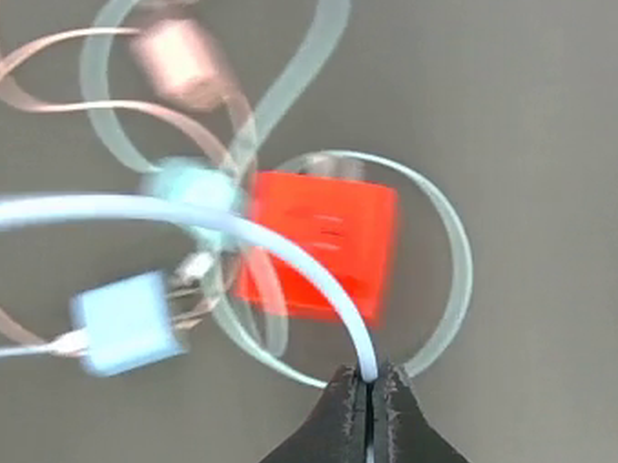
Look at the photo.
[request] What is the depth value of the spot at pixel [431, 354]? Answer in a sentence.
[reply] In this image, the depth of the spot at pixel [431, 354] is roughly 35.3 cm.
[request] what is distance of the spot at pixel [103, 143] to the camera
Tell me briefly.
[reply] The depth at the spot at pixel [103, 143] is 41.1 cm.
[request] How far away from the viewer does the spot at pixel [10, 301] sit? Answer in a sentence.
[reply] From the viewpoint of this photo, the spot at pixel [10, 301] is 39.9 cm away.
[request] What's the distance to the spot at pixel [476, 130] from the camera position? Answer in a sentence.
[reply] The spot at pixel [476, 130] is at a depth of 37.7 cm.
